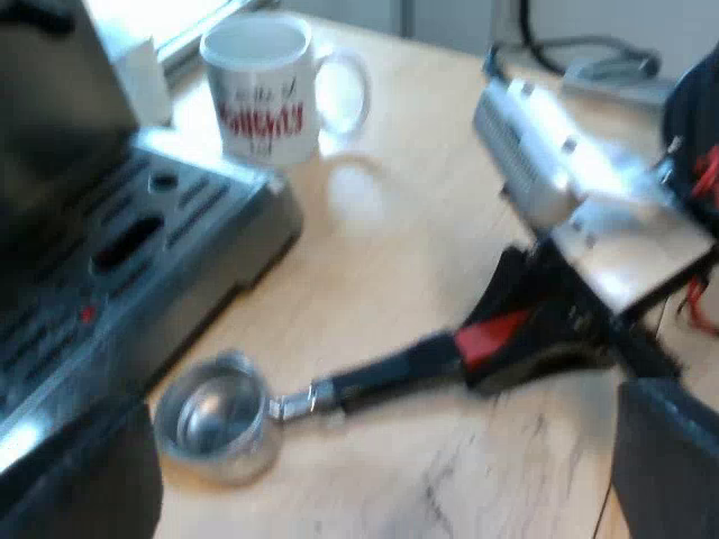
Estimate how far from the lens pixel column 664, row 400 is. Tell me briefly. Roughly 10.6 cm.
I want to know how far the white mug at column 264, row 90 is from the metal holder at column 214, row 416. Tell me briefly. That's roughly 24.8 cm.
What is the distance between the camera and the white mug at column 264, row 90? Tell me briefly. Maybe 49.1 cm.
Please report the distance between the lens and the metal holder at column 214, row 416. Tell me briefly. Depth: 35.8 cm.
Estimate how far pixel column 115, row 275 lies from pixel column 356, row 409 in the physical scene. Tell me briefly. Roughly 15.5 cm.
At what distance from the camera does pixel column 276, row 280 appear? Tell me briefly. That's 46.0 cm.
Estimate the distance between the camera and pixel column 115, row 275. Tell me briefly. Roughly 38.6 cm from the viewpoint.
